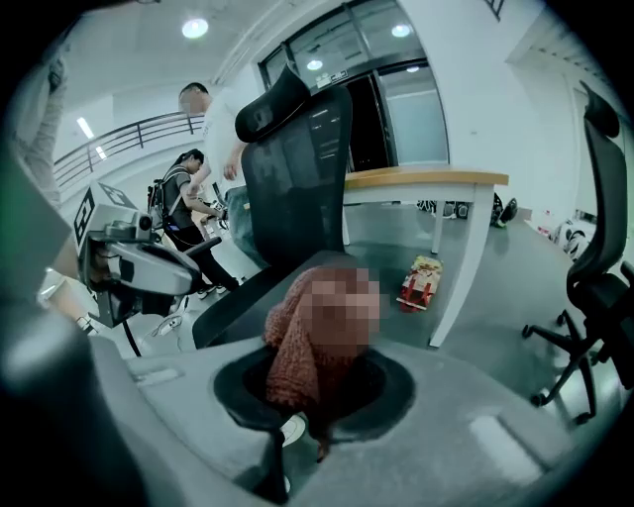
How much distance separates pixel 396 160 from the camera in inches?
86.09

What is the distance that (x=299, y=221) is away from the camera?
1.467 feet

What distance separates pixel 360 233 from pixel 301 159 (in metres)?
1.578

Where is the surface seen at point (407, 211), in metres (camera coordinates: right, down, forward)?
(1.444, -0.735, 2.171)

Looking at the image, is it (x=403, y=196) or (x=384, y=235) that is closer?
(x=403, y=196)

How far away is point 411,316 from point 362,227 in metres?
1.440

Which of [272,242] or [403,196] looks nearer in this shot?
[403,196]

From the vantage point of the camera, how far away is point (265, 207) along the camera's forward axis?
0.534 meters

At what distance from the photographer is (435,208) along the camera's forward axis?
1935 mm

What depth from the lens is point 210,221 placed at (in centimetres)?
122.1

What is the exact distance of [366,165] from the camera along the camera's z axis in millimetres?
2757

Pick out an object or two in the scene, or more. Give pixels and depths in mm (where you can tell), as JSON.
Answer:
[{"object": "armrest", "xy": [237, 297], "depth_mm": 563}, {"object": "cloth", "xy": [292, 356]}, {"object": "wooden-topped table", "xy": [436, 179], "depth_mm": 251}, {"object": "red package", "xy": [422, 281], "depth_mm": 783}]

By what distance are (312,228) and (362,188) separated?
0.562 feet

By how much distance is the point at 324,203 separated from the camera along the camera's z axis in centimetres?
37.3

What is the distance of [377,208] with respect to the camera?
2.566 metres

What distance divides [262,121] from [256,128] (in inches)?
1.56

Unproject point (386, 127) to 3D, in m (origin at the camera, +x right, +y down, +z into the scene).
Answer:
(1.164, -2.208, 1.955)

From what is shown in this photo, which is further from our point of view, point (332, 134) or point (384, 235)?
point (384, 235)
